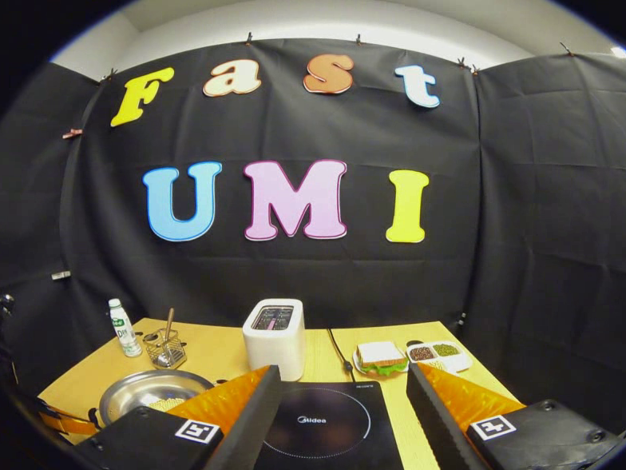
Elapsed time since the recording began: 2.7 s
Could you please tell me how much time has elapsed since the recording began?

2.7 s

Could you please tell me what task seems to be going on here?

Preparing food

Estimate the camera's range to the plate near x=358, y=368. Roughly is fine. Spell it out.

five hundred fifty-three millimetres

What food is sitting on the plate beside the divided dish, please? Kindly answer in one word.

Sandwich

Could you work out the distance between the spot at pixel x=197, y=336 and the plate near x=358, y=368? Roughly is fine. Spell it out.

five hundred forty-two millimetres

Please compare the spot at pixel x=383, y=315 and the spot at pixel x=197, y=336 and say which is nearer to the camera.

the spot at pixel x=197, y=336

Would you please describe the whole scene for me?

A two-jawed gripper with orange inner surfaces reaches over a wooden table holding a black cooktop, a white appliance, a metal pan, a bottle, a wire basket and some food. Black cloth hangs behind the table, with large colourful letters spelling "Fast UMI" on it.

